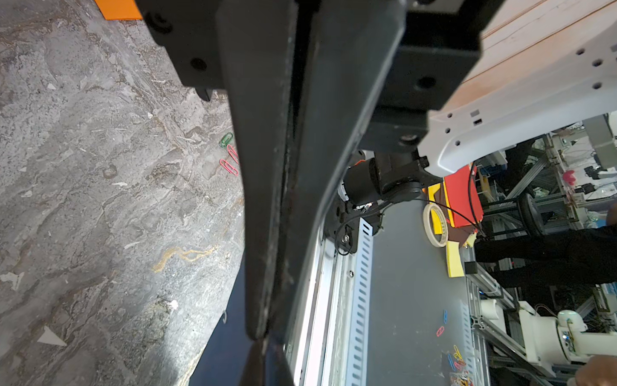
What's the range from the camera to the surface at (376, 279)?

It's 49.6 centimetres away.

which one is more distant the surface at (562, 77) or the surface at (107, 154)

Farther: the surface at (562, 77)

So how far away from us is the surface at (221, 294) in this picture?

Roughly 29.0 centimetres.

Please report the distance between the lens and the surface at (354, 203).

I'd say 45.9 centimetres.

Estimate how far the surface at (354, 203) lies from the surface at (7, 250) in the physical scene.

I'd say 40.1 centimetres.

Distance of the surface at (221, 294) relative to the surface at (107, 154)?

17.1 centimetres

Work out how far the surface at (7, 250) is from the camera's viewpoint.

It's 17.7 centimetres away.

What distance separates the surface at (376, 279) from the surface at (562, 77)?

The distance is about 32.6 centimetres.

